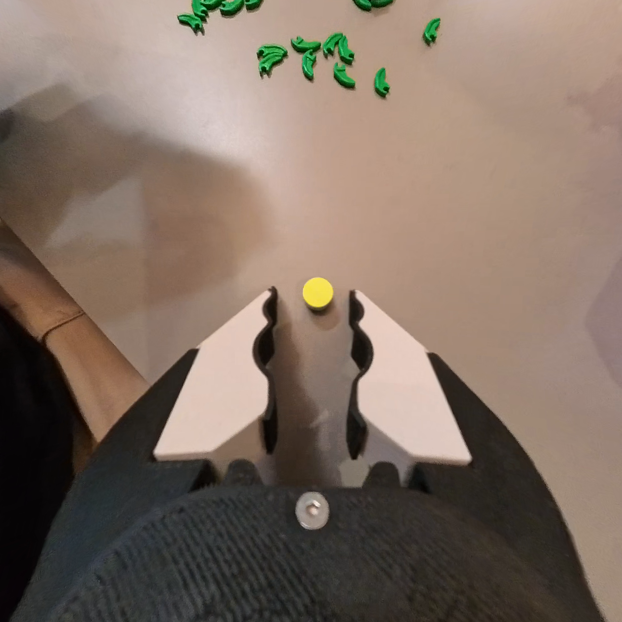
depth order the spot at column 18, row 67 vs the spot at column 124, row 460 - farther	The spot at column 18, row 67.
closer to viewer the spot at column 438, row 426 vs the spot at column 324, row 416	The spot at column 438, row 426.
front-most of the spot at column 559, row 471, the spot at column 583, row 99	The spot at column 559, row 471.
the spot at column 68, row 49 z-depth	19 centimetres.
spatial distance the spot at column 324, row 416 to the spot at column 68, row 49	28 centimetres.
